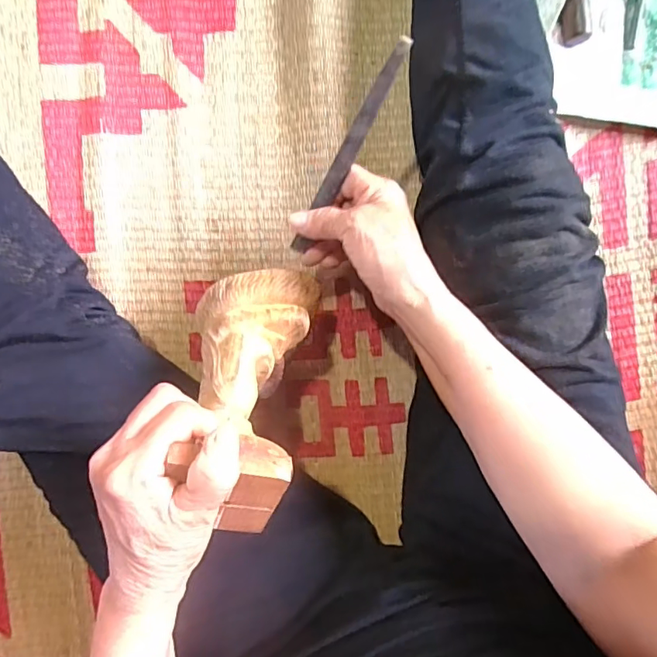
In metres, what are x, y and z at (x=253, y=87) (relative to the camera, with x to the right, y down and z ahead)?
(-0.068, -0.219, 0.455)

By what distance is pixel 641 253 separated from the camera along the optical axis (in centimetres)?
44.7

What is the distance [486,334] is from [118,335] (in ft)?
0.921

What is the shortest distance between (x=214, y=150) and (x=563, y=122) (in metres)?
0.312

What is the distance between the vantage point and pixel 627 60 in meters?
0.431

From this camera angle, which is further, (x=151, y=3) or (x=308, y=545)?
(x=151, y=3)

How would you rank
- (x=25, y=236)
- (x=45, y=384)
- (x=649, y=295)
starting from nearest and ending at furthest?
(x=45, y=384) < (x=25, y=236) < (x=649, y=295)

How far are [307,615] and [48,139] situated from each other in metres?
0.464

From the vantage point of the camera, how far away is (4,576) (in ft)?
1.598

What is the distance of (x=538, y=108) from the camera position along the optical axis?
0.354 meters

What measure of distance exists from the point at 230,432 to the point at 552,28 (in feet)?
1.367

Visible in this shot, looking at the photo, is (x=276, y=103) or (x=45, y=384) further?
(x=276, y=103)

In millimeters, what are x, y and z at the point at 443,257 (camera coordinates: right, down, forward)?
(86, -53, 373)

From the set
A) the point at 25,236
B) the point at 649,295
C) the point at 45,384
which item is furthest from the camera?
the point at 649,295

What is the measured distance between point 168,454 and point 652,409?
42.2 cm

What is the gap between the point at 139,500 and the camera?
0.841 ft

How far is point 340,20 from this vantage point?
43.6 cm

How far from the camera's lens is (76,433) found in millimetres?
372

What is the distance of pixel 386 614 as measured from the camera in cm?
32.9

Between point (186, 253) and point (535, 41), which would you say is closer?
point (535, 41)

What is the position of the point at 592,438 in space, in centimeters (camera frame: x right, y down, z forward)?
(16.5, 6.9, 31.4)

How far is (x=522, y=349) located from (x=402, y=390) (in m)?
0.144

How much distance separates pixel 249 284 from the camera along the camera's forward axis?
38.1 centimetres
